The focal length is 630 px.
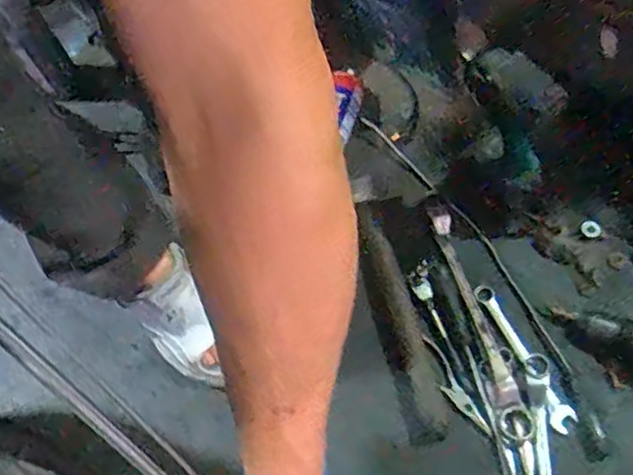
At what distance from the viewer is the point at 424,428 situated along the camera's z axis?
0.818 m

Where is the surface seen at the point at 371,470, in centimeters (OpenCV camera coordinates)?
(7.1, 30.3, 82.7)

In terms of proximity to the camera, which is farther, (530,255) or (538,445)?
(530,255)

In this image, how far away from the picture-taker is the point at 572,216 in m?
0.897

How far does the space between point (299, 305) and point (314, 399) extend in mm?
63

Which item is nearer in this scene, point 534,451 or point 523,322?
point 534,451

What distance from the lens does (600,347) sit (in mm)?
819

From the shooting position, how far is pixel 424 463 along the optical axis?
804 mm

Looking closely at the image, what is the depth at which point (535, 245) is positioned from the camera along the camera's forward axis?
912 mm

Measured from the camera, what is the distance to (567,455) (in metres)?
0.768

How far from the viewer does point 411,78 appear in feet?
3.273

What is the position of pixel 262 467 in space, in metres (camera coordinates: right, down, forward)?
(-0.030, 0.131, 0.365)

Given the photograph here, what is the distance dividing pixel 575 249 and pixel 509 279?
0.347 feet

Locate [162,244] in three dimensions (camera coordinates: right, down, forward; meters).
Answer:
(-0.198, 0.008, 0.835)

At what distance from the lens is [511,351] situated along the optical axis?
0.834 metres

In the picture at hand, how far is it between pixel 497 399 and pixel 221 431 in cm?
36.4

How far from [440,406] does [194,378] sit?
328mm

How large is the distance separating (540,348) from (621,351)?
0.333 feet

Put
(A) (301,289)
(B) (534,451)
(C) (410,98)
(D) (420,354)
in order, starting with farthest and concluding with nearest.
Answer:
(C) (410,98) → (D) (420,354) → (B) (534,451) → (A) (301,289)

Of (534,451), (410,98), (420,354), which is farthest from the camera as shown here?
(410,98)

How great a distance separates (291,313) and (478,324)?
0.580 metres

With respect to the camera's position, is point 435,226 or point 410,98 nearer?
point 435,226

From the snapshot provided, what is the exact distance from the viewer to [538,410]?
78.7cm
